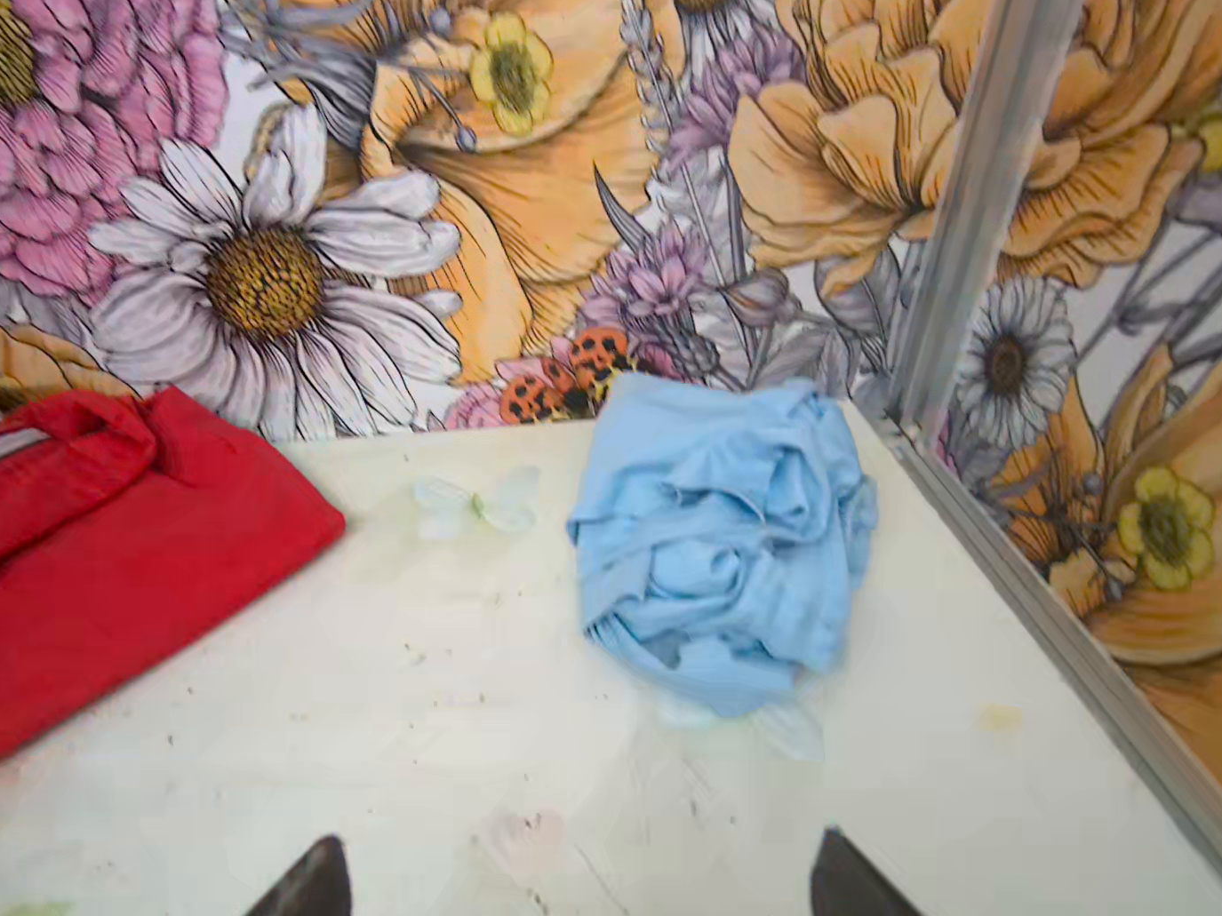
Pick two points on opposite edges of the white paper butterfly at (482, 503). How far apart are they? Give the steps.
True span ≈ 9.0 cm
Edges: (419, 510), (534, 498)
Span in the image = √((534 - 419)² + (510 - 498)²) = 116 px
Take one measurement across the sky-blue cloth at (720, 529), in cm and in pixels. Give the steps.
True span ≈ 17.6 cm
Edges: (674, 690), (761, 391)
Span in the image = √((761 - 674)² + (690 - 391)²) = 311 px
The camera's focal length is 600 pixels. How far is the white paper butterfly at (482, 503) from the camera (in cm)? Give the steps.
Depth = focal length · true span / span in the image = 600 · 9.0 / 116 = 46.6 cm
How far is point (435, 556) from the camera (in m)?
0.420
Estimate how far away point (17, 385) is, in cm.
55.2
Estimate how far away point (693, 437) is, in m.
0.349
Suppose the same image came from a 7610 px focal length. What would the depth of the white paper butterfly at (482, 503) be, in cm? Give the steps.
Depth = focal length · true span / span in the image = 7610 · 9.0 / 116 = 590.4 cm
